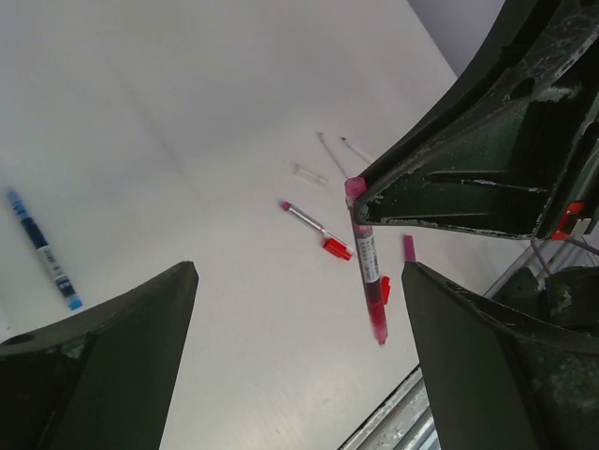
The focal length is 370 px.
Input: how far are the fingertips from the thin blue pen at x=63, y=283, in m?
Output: 0.247 meters from the fingertips.
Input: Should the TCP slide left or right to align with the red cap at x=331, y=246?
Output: Right for the red cap at x=331, y=246.
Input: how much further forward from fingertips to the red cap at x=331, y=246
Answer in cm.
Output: Close to 17.1 centimeters.
